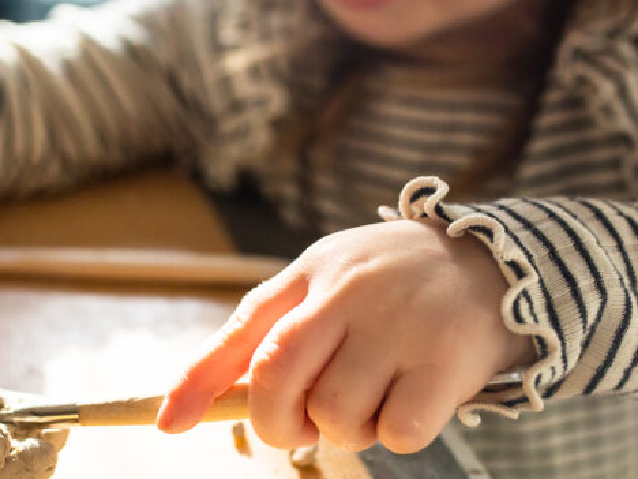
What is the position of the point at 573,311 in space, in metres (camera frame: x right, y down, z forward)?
(0.09, 0.03, 0.37)

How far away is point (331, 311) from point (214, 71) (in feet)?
1.35

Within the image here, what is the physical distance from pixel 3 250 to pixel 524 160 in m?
0.31

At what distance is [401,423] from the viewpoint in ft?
1.09

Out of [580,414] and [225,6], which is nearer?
[580,414]

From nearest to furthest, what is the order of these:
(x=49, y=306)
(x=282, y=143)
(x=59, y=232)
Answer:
1. (x=49, y=306)
2. (x=59, y=232)
3. (x=282, y=143)

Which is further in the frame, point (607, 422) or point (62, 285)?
point (607, 422)

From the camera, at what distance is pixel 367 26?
65 cm

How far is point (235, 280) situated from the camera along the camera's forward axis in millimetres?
533

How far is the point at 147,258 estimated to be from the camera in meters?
0.55

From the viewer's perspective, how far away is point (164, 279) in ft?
1.75

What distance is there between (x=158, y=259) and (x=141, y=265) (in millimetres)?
12

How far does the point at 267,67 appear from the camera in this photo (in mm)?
690

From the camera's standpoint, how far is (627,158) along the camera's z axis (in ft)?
1.92

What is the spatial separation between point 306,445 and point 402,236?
8 centimetres

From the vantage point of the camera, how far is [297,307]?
1.14 ft

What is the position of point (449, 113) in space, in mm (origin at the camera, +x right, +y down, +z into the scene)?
(84, -82, 676)

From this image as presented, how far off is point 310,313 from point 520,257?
0.08 m

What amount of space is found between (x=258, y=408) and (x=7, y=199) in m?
0.35

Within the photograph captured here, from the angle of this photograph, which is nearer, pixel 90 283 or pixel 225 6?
pixel 90 283

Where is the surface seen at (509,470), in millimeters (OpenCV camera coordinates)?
(112, 137, 600)

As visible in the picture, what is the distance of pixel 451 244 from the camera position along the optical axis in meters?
0.37

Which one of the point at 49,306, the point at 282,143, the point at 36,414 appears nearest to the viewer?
the point at 36,414
